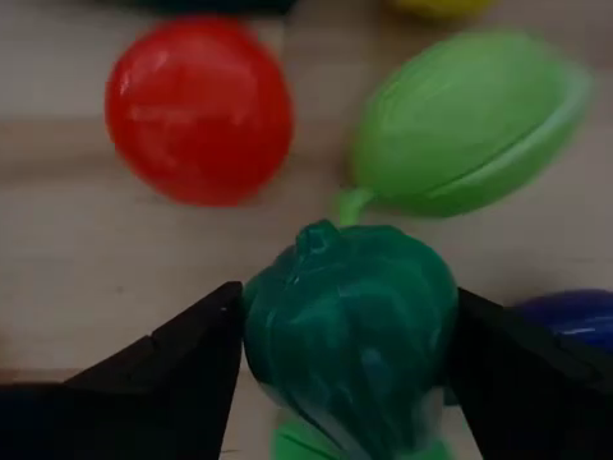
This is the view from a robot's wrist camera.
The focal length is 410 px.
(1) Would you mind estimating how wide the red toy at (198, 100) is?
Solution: 1.9 in.
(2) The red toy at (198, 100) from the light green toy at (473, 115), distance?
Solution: 2.8 in.
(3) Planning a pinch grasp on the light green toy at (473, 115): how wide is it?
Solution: 2.3 in.
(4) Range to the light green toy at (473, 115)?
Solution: 4.1 in.
